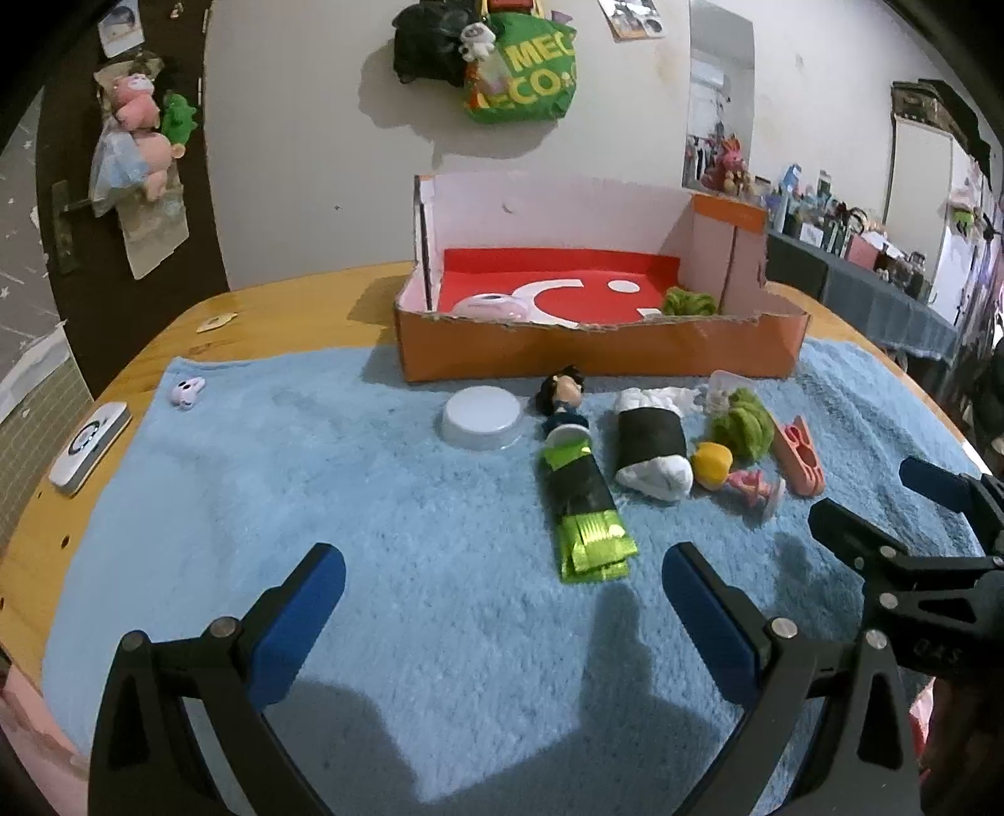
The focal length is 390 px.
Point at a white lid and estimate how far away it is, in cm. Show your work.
Position in the image: (482, 417)
Opposite edges: (442, 418), (522, 418)
Size in pixels = 522 - 442 = 80 px
True size ≈ 3.7 cm
Depth = focal length · true size / size in pixels = 390 · 3.7 / 80 = 18.0 cm
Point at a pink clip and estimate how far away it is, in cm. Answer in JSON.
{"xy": [796, 454], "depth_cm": 15.4}
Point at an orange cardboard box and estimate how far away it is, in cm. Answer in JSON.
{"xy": [716, 239], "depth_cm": 29.7}
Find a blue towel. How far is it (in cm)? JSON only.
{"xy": [462, 681], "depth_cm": 10.0}
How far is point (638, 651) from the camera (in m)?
0.105
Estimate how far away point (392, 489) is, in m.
0.158
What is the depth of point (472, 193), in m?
0.317
